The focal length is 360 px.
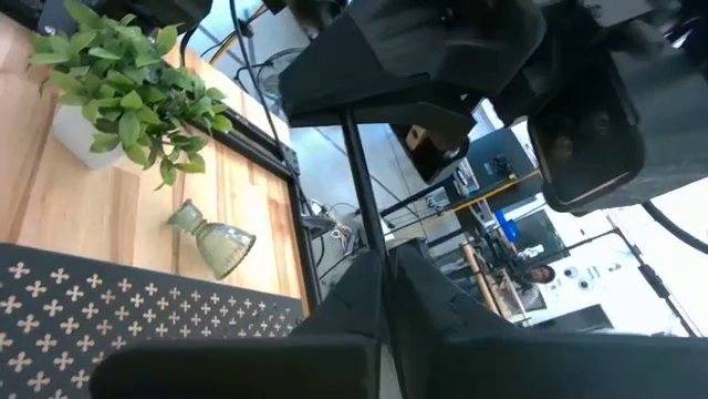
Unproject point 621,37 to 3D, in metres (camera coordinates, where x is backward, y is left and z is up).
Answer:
(-0.120, -0.091, 0.056)

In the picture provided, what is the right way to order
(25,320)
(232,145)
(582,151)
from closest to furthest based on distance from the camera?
(582,151)
(25,320)
(232,145)

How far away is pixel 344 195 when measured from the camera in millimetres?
3282

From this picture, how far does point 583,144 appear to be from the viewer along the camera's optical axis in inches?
5.12

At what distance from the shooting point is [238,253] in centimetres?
41.4

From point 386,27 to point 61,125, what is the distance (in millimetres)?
362

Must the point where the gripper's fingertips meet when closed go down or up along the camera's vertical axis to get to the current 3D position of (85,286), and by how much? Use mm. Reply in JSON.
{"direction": "down", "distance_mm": 25}

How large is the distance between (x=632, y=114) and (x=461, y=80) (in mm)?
54

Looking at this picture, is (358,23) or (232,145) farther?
(232,145)

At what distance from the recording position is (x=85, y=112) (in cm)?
28.2

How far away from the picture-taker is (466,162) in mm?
2866

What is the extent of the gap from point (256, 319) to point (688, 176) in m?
0.260

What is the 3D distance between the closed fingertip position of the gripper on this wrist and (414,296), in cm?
3.4

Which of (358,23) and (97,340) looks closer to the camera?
(358,23)

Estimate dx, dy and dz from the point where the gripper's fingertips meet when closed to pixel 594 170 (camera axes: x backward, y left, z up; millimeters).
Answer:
(-17, -76, 30)

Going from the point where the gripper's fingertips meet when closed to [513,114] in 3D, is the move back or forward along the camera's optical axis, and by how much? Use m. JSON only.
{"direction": "forward", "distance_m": 0.033}

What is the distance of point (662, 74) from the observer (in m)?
0.118

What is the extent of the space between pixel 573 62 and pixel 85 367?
0.797 ft

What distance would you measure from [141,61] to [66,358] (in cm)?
22.7

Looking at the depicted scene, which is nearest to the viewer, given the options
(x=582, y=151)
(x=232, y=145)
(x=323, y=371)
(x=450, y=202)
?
(x=323, y=371)

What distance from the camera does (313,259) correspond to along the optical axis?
62.9cm

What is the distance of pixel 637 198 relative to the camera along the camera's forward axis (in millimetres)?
131

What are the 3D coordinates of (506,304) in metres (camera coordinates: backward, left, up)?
(-2.740, -1.189, -0.783)

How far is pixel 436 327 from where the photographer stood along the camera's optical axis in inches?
2.47

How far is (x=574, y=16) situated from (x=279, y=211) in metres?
0.558

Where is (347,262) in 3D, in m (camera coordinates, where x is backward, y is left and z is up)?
(-2.661, 0.022, -0.444)

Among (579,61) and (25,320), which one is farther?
(25,320)
